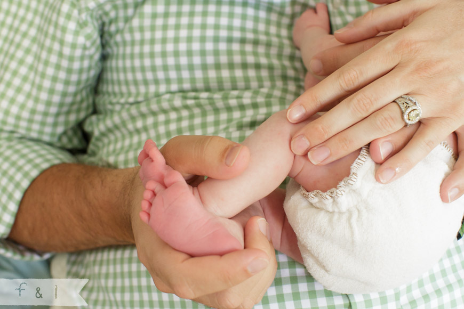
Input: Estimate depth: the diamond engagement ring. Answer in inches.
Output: 11.8 inches
